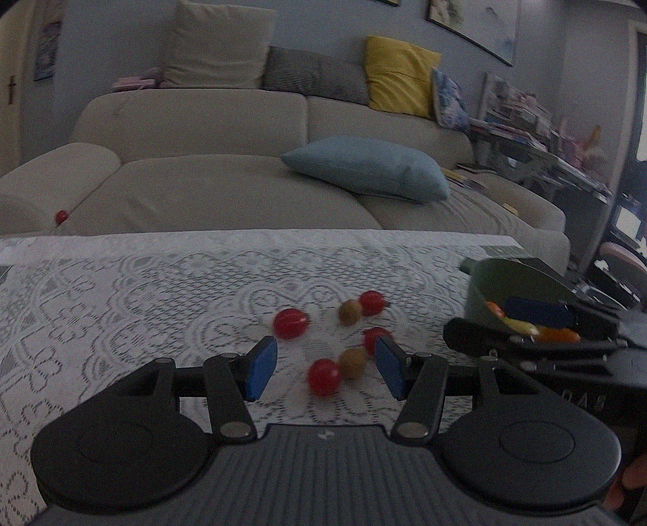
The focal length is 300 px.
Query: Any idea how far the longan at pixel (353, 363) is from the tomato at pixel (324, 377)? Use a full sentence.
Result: distance from the longan at pixel (353, 363) to the tomato at pixel (324, 377) is roughly 33 mm
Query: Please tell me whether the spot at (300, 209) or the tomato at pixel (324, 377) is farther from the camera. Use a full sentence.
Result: In terms of distance to the camera, between the spot at (300, 209) and the tomato at pixel (324, 377) the larger belongs to the spot at (300, 209).
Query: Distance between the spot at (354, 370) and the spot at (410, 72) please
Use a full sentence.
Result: Taking depth into account, the spot at (354, 370) and the spot at (410, 72) are 1478 mm apart.
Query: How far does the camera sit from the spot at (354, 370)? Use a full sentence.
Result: The range from the camera to the spot at (354, 370) is 250 mm.
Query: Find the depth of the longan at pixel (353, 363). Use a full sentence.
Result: The longan at pixel (353, 363) sits 250 mm from the camera.
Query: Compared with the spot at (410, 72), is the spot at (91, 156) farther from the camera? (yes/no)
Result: no
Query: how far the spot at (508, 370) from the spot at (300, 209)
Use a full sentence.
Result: The straight-line distance between the spot at (508, 370) and the spot at (300, 209) is 566 mm.
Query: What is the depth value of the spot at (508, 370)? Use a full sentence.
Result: In this image, the depth of the spot at (508, 370) is roughly 81 mm.
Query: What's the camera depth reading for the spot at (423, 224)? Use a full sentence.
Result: Seen from the camera, the spot at (423, 224) lies at a depth of 697 mm.
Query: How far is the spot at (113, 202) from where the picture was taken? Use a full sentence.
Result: The camera sees the spot at (113, 202) at a depth of 517 mm.
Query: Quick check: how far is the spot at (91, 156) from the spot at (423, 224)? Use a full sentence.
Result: The distance separating the spot at (91, 156) and the spot at (423, 224) is roughly 1027 mm.
